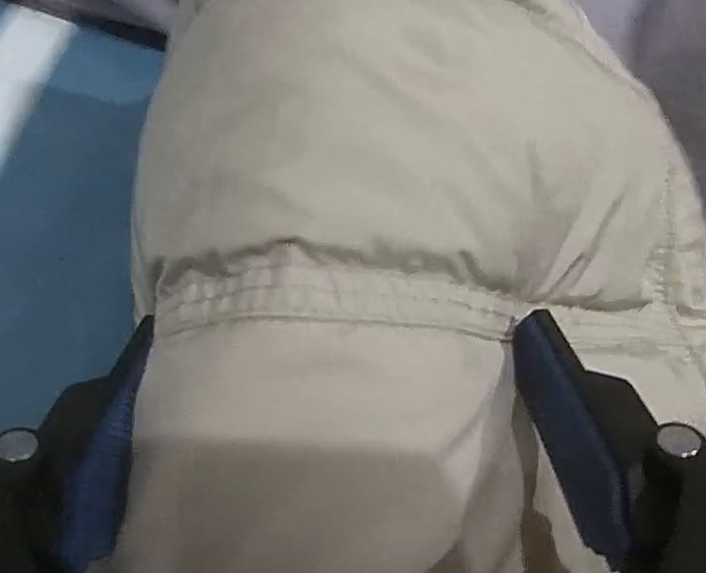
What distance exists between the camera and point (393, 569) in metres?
0.093

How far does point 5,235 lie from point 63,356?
4.6cm

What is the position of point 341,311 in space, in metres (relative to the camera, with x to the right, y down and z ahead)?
(-0.002, 0.004, 0.109)

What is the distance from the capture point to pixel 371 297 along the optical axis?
112 millimetres

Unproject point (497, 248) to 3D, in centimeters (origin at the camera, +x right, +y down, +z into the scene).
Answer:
(3.0, -0.8, 12.3)

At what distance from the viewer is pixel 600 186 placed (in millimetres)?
143

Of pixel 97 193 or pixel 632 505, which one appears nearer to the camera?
pixel 632 505

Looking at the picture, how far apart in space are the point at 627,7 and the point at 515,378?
0.776 ft

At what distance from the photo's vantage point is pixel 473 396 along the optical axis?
0.361 feet

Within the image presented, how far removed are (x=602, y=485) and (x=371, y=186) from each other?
2.69 inches

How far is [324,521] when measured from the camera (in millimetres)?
93

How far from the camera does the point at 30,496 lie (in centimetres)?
7.1

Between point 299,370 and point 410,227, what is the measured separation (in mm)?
35

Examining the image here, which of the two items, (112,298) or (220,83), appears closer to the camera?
(220,83)

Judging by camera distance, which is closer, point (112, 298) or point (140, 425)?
point (140, 425)

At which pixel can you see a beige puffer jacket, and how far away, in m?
(401,143), 0.119 m

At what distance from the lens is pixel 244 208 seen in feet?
0.361

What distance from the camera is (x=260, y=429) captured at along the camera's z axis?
96 millimetres
